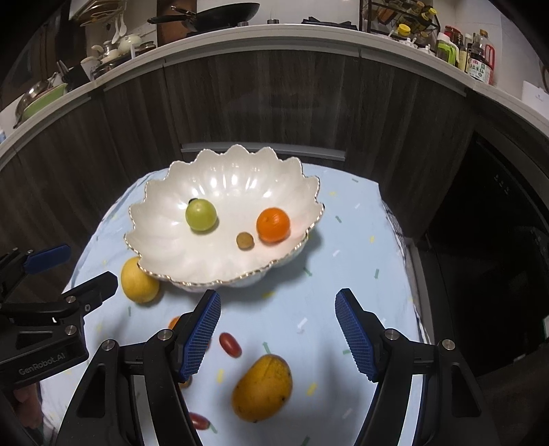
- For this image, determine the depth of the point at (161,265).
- 9.5in.
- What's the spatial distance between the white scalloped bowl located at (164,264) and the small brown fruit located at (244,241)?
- 4.5in.
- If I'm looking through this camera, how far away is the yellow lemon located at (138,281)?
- 8.3in.
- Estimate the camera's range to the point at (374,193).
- 14.2in.
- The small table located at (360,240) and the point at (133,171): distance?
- 38.8in.
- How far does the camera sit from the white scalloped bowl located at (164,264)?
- 9.9in.
